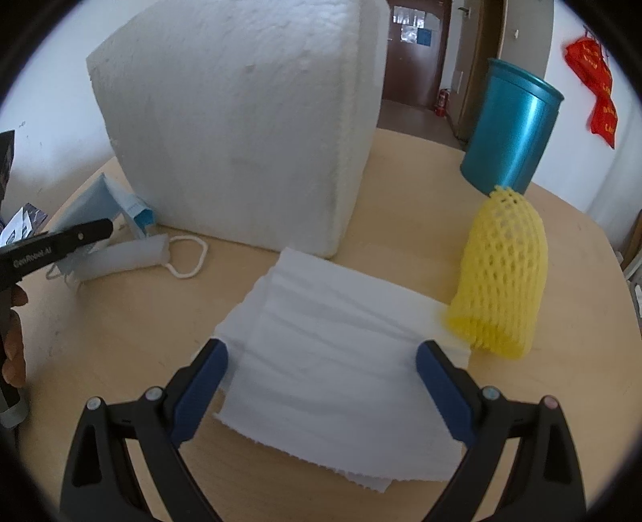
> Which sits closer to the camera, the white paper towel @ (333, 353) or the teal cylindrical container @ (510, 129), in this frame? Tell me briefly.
The white paper towel, I think.
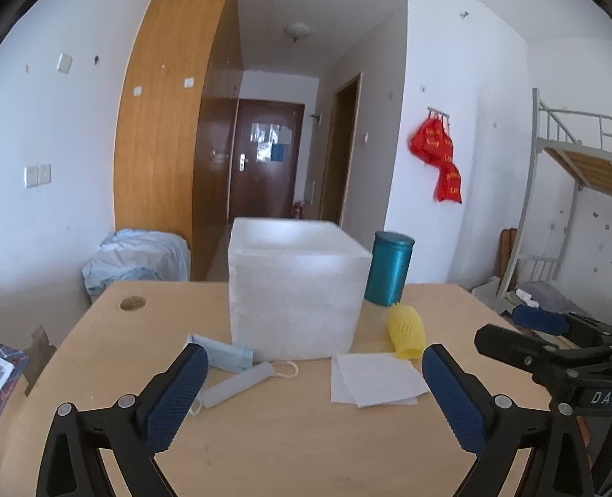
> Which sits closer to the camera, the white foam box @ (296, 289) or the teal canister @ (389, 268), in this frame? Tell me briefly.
The white foam box, I think.
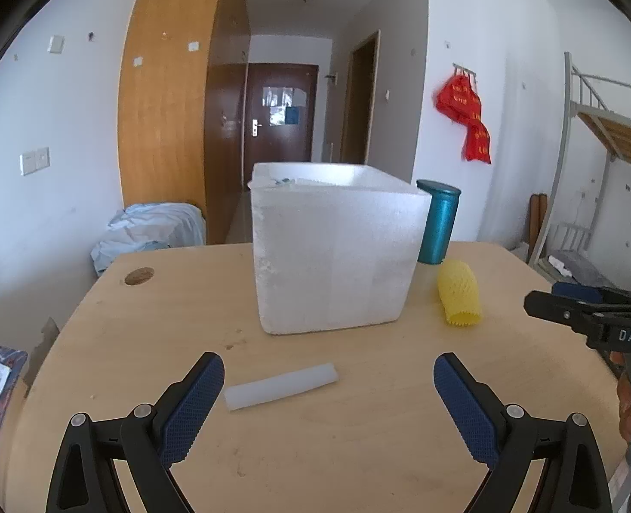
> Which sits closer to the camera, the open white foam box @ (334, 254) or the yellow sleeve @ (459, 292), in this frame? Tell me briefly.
The open white foam box, I think.
